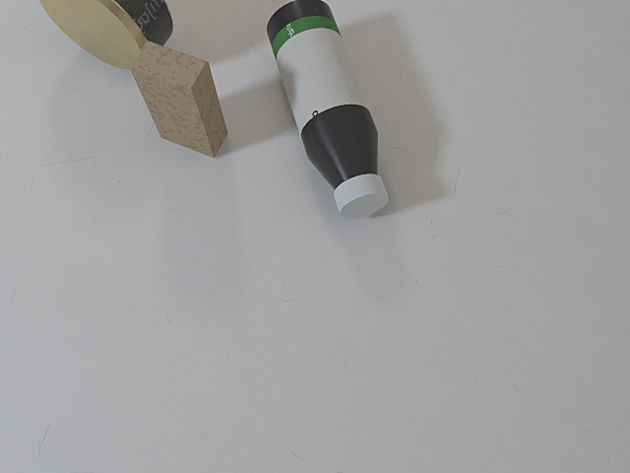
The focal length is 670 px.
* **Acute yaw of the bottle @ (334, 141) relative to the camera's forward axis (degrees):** 13
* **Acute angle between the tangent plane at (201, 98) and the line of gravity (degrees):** 0
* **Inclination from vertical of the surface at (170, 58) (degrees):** 90
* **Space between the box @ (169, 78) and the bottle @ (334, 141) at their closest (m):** 0.043
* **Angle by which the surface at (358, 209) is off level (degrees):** 90
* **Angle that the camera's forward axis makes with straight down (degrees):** 23
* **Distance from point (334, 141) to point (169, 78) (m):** 0.099
